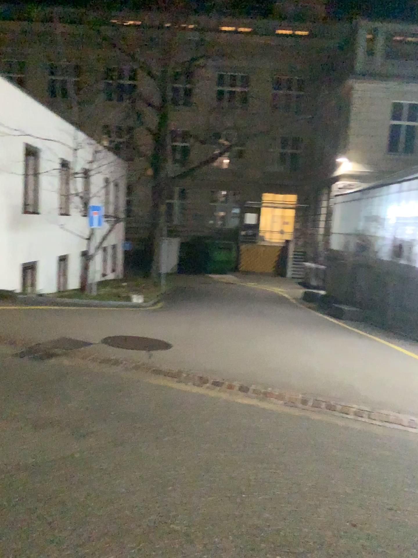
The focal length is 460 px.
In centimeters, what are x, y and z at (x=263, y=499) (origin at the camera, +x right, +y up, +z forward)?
(35, -143, 292)

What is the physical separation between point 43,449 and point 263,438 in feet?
5.61

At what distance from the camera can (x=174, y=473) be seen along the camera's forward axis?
3.12 m

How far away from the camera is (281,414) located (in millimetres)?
4371

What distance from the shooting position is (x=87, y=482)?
9.54 ft

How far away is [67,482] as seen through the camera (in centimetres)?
288

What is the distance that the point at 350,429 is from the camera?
416 cm

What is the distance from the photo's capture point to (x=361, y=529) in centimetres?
272

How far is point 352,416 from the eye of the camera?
4465 millimetres

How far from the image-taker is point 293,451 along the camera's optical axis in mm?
3633

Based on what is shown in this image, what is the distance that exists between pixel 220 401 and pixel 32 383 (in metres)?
1.81

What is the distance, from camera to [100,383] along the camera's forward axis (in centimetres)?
465

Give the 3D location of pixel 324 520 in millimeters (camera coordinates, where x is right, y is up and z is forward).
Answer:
(695, -1481, 2768)

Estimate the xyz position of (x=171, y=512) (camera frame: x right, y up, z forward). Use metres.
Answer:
(-0.21, -1.39, 2.70)
